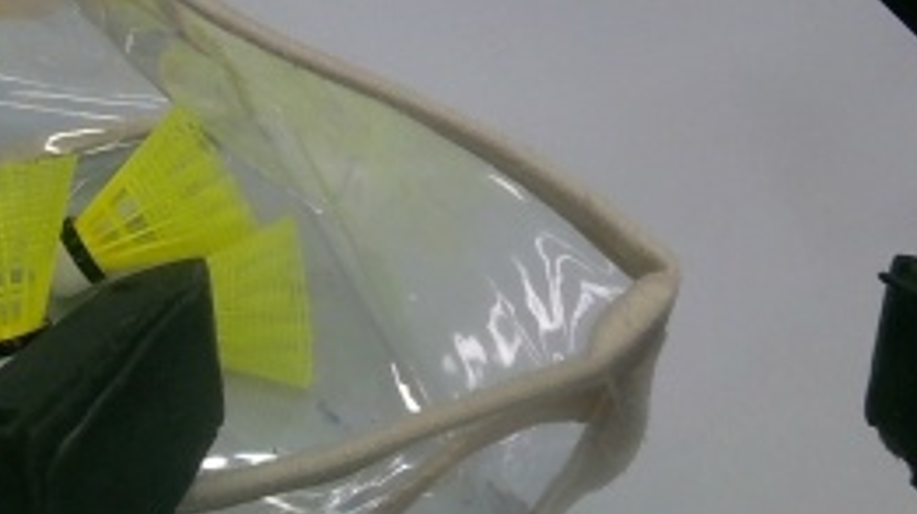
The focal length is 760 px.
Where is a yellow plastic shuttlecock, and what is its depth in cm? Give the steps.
Position in the image: (166, 211)
Endpoints: (61, 260), (223, 163)
Span in pixels = sqrt((223 - 61)^2 + (260 - 163)^2) = 189 px
Real span: about 6.7 cm
Depth = focal length * real span / span in pixels = 760 * 6.7 / 189 = 26.9 cm
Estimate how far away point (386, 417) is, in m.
0.299
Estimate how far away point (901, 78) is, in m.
0.578
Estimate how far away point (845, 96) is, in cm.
54.0
